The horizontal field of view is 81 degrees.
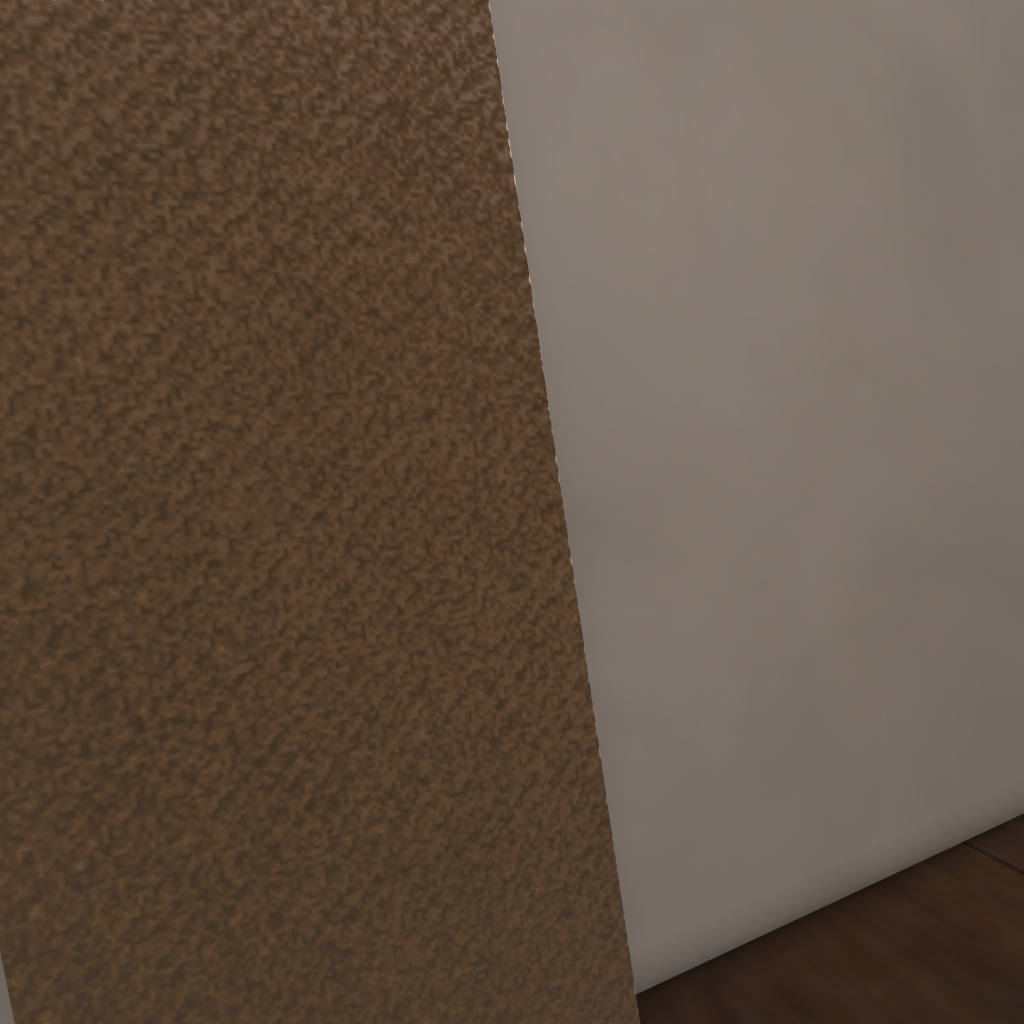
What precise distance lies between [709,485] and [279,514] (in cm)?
43.4

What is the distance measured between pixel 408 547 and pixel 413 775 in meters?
0.15

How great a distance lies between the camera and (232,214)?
36.2 cm

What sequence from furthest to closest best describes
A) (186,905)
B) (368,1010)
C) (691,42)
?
(691,42)
(368,1010)
(186,905)

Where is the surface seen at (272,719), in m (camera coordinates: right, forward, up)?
(-0.148, 0.369, -0.129)

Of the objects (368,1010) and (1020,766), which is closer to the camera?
(368,1010)

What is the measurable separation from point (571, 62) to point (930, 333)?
0.52 m

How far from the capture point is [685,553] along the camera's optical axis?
0.61 meters

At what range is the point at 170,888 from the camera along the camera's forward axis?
35.1cm

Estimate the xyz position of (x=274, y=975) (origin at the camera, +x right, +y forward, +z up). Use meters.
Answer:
(-0.147, 0.369, -0.287)

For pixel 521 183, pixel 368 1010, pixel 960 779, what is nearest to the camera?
pixel 368 1010

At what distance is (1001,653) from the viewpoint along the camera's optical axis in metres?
0.76

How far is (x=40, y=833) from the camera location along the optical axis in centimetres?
33.1

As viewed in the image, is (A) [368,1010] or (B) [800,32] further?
(B) [800,32]

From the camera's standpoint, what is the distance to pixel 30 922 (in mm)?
330

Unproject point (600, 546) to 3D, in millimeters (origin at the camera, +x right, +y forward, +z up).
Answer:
(87, 583, -34)

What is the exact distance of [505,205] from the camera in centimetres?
41.7

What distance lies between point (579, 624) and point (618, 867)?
31.6 cm

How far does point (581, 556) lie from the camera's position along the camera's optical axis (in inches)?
22.71

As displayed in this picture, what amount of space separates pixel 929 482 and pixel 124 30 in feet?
2.81

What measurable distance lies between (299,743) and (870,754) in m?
0.65

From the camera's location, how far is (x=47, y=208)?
0.33m

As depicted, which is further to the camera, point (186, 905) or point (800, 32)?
point (800, 32)
